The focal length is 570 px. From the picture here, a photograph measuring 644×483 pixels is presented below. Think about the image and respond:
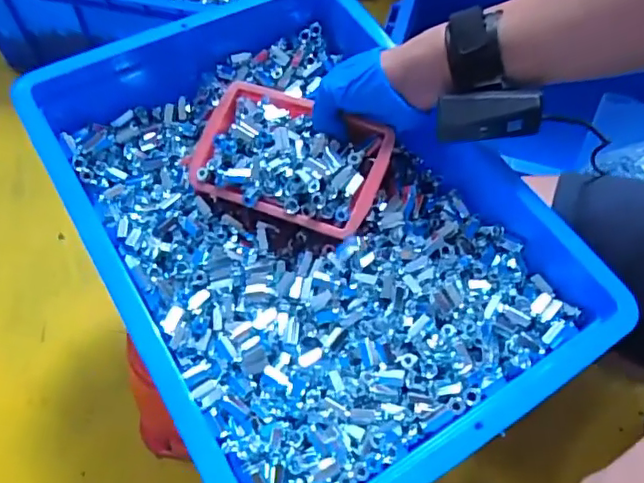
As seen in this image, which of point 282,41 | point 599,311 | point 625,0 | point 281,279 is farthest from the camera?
point 282,41

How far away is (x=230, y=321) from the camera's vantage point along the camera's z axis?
0.451 meters

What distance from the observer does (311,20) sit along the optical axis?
20.69 inches

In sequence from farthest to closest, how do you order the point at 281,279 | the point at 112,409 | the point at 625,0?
the point at 112,409, the point at 281,279, the point at 625,0

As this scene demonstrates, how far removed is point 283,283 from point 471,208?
16.5 centimetres

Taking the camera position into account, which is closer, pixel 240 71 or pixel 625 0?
pixel 625 0

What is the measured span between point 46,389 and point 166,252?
31.5 centimetres

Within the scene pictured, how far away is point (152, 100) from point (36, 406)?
0.376 metres

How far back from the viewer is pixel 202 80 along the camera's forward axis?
518 mm

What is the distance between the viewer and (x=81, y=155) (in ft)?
1.564

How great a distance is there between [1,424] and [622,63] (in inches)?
26.86

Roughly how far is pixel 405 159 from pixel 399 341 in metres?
0.170

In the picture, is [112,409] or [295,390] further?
[112,409]

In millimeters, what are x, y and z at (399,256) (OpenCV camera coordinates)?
(60, 12, 445)

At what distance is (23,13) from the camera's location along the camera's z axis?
75.8 cm

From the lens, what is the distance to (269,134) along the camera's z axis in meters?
0.453

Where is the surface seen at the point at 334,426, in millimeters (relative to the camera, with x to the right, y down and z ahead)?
(8, 127, 393)

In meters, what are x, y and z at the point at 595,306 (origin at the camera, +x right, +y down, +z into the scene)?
(0.196, 0.046, 0.410)

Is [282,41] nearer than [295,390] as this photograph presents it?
No

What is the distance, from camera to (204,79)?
51.8 cm

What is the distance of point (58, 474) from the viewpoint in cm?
60.4

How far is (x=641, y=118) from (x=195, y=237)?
0.526 meters

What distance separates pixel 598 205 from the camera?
0.499 m
